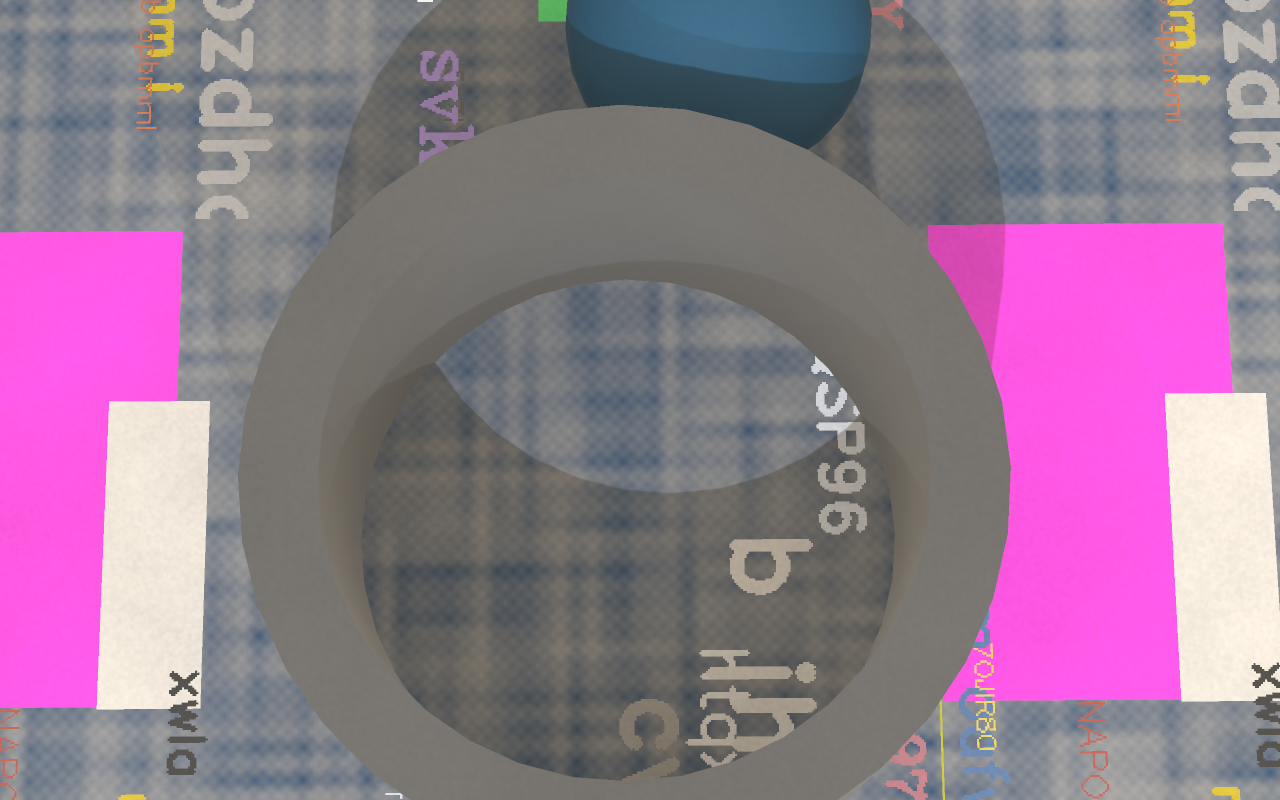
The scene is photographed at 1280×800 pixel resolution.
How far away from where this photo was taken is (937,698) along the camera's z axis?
1.004ft

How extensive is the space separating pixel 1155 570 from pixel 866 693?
0.070 metres

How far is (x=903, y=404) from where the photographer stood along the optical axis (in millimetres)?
328

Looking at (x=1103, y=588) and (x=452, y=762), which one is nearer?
(x=452, y=762)

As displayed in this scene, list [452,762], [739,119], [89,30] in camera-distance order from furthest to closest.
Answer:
[89,30]
[739,119]
[452,762]

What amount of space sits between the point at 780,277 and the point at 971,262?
0.039m

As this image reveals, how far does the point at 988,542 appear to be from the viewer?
310 millimetres

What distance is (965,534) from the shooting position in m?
0.310

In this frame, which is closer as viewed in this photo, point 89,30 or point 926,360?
point 926,360

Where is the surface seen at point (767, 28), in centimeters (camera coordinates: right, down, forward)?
(1.7, -4.9, 33.3)

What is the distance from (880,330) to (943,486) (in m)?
0.023

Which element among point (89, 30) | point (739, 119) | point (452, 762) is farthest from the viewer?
point (89, 30)

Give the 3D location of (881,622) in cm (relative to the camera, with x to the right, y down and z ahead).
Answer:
(3.4, 3.1, 35.6)

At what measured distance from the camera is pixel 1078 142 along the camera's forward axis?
37.2cm

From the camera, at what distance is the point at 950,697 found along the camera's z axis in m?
0.354

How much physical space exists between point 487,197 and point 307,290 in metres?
0.026

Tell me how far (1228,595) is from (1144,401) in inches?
1.18

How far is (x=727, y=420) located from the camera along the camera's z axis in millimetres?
363

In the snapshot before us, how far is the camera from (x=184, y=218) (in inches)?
14.56

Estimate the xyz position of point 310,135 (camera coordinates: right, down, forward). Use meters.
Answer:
(-0.049, -0.039, 0.373)

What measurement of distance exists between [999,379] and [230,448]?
0.365 ft

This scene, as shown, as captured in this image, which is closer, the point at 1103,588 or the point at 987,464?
the point at 987,464

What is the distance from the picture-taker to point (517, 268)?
13.77 inches
